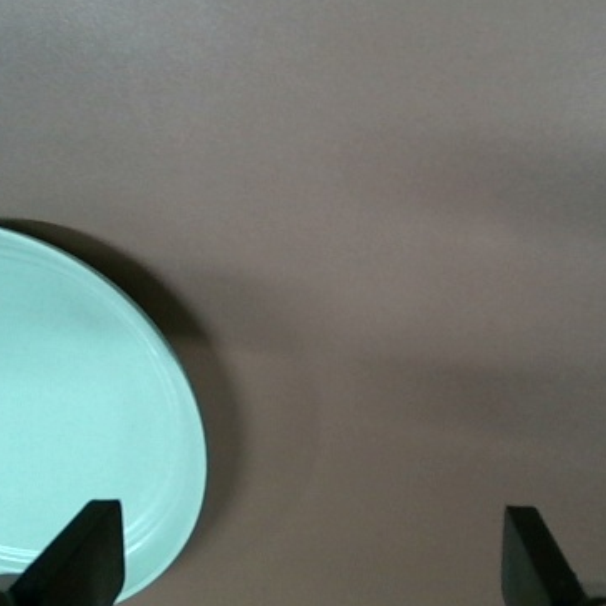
Input: Exercise: find the lateral displacement from the fingertips to the pale mint green plate located at [52, 455]. (in inches)
Output: left 5
Input: Robot, how far forward along the gripper's axis is the pale mint green plate located at [52, 455] from your fingertips? (in inches) Digits only.
Output: 6
